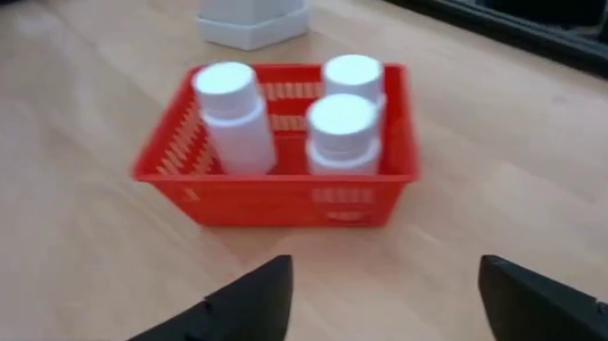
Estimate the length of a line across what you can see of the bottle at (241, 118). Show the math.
Real size ~ 3.8 cm
Edge pixels: (206, 127), (266, 112)
Size in the image = sqrt((266 - 206)**2 + (127 - 112)**2) = 62 px
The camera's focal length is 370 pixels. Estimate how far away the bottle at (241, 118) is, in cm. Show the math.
Distance = focal length * real size / size in the image = 370 * 3.8 / 62 = 22.7 cm
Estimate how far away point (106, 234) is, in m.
0.239
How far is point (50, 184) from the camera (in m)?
0.268
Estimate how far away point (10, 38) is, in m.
0.415
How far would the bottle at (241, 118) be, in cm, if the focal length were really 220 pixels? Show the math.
Distance = focal length * real size / size in the image = 220 * 3.8 / 62 = 13.5 cm
